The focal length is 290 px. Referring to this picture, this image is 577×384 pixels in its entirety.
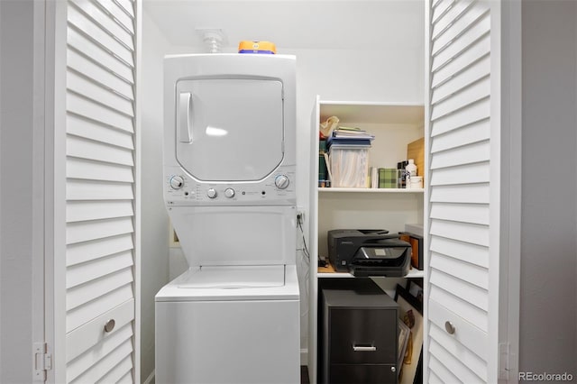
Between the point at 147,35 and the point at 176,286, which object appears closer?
the point at 176,286

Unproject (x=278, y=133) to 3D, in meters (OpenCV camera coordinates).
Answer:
(-0.05, -0.30, 1.49)

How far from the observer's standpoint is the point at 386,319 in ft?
5.25

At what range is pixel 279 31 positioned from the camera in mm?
1983

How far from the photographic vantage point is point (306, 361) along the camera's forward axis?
2.21 metres

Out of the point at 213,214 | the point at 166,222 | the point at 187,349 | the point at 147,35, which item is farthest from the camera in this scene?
the point at 166,222

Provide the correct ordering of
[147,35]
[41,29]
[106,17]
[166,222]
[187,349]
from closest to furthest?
[41,29] → [106,17] → [187,349] → [147,35] → [166,222]

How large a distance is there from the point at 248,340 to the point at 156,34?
1.94m

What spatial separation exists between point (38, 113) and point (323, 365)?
1775 mm

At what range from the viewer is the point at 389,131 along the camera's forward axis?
2.22 m

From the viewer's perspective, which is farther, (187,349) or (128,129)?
(187,349)

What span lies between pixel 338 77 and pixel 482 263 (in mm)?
1840

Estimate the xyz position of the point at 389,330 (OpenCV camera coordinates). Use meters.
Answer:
(0.55, 0.76, 1.60)

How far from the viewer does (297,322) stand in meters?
1.30

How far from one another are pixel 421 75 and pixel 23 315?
2.55 meters

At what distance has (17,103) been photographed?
0.68 metres

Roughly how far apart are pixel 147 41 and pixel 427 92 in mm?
1685

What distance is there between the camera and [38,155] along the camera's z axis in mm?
674

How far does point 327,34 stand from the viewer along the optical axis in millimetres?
2012

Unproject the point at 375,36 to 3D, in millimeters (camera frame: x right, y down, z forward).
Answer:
(606, -1083, 2039)

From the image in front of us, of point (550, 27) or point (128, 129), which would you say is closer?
point (550, 27)

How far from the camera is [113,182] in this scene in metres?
0.93

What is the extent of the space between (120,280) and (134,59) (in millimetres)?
763
